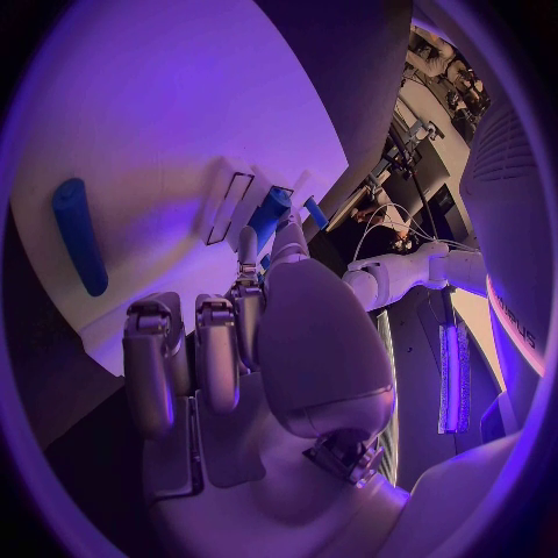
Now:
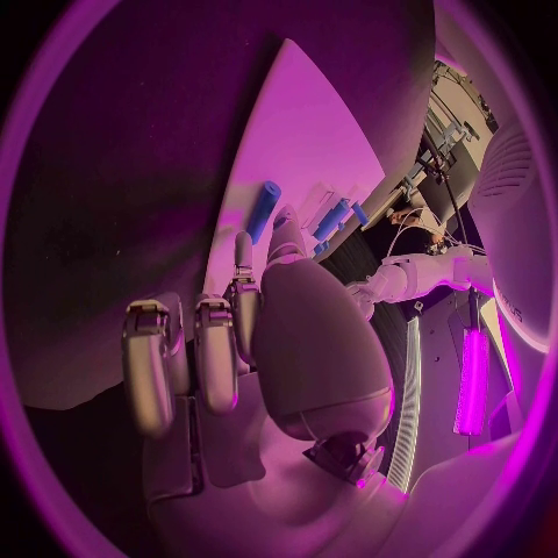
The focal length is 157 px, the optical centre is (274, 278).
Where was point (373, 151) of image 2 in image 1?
[329, 118]
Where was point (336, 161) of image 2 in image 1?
[252, 116]
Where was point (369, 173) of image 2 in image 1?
[325, 156]
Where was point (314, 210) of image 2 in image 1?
[222, 213]
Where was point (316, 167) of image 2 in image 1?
[201, 128]
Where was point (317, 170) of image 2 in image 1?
[207, 133]
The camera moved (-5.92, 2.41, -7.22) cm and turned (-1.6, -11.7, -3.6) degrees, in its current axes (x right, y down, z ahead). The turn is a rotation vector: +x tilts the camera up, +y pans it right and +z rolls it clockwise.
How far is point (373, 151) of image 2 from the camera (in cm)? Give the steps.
In image 1: (329, 118)
Lens distortion: too large to triangulate
Depth by eye: about 16.9 cm
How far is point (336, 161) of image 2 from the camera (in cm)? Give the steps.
In image 1: (252, 116)
Lens distortion: too large to triangulate
Depth by eye: about 14.1 cm
